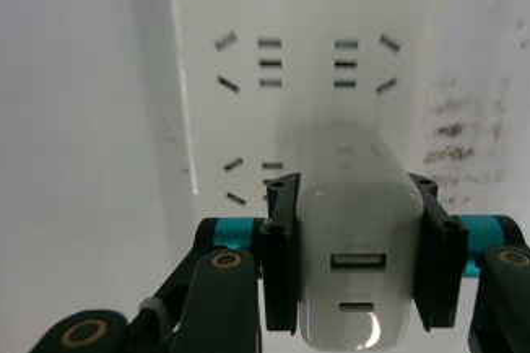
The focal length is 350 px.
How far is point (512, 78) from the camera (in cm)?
14.9
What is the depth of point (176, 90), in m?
0.145
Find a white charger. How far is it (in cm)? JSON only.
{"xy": [358, 194], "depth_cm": 7.9}
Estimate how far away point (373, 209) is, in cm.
8.1
